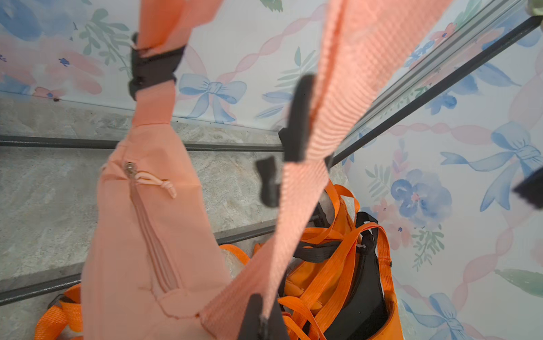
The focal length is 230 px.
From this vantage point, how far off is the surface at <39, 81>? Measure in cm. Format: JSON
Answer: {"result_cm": 34.1}
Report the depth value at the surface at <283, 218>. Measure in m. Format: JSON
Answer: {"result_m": 0.068}
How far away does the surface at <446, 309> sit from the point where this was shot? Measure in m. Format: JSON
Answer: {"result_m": 0.604}
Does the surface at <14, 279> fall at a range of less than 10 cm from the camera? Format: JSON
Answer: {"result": false}
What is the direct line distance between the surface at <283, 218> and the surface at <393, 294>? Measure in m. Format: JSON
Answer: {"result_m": 0.620}
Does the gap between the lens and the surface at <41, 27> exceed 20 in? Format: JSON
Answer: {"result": false}
